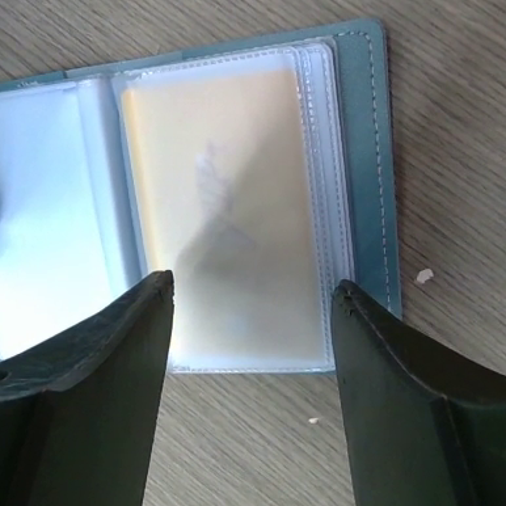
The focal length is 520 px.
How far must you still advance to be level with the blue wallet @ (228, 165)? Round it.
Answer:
1 in ahead.
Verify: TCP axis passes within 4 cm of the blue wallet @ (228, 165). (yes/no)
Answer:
yes
